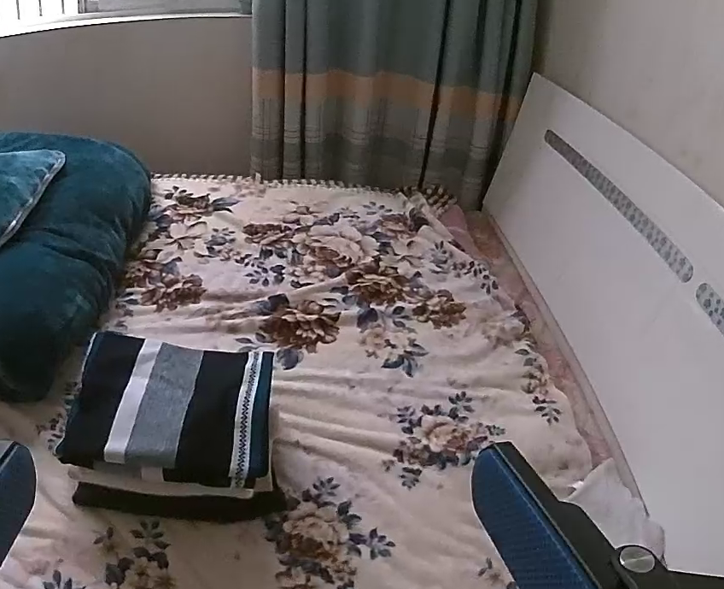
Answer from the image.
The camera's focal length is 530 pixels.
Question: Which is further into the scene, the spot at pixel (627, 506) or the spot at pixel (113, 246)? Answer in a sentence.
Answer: Given the spot at pixel (627, 506) and the spot at pixel (113, 246), the farther one from the lens is the spot at pixel (113, 246).

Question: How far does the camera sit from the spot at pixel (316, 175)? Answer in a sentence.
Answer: The distance between the lens and the spot at pixel (316, 175) is 166 cm.

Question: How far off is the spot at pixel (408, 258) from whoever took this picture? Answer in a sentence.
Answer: The spot at pixel (408, 258) lies at roughly 128 cm from the camera.

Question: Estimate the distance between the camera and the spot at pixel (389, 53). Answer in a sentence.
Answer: The distance between the lens and the spot at pixel (389, 53) is 147 cm.

